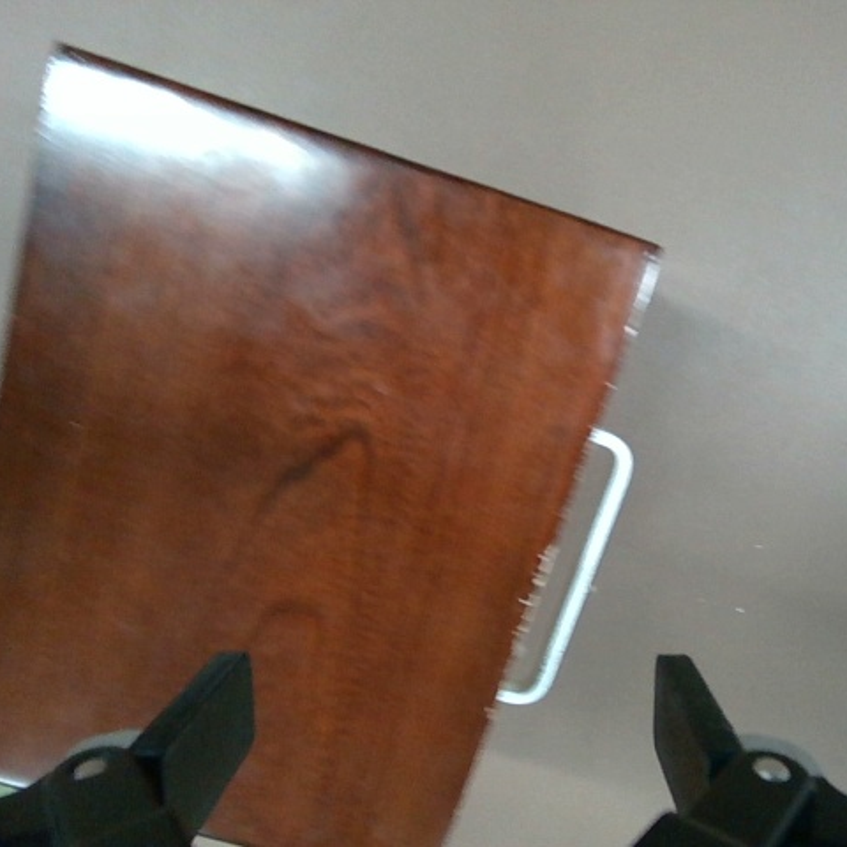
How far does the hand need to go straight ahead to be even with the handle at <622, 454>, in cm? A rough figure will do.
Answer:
The handle at <622, 454> lies ahead of the gripper tips, along the gripper axis, by 36 cm.
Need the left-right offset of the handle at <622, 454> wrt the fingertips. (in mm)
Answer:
The arm's lateral step to align the jaws with the handle at <622, 454> is 105 mm to the right.
